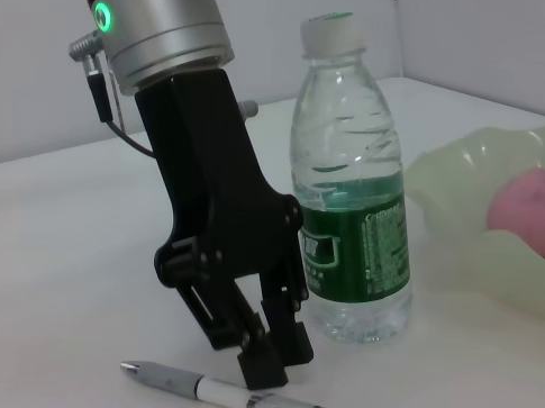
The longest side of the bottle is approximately 17.8 cm.
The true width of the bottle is 5.8 cm.
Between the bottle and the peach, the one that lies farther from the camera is the peach.
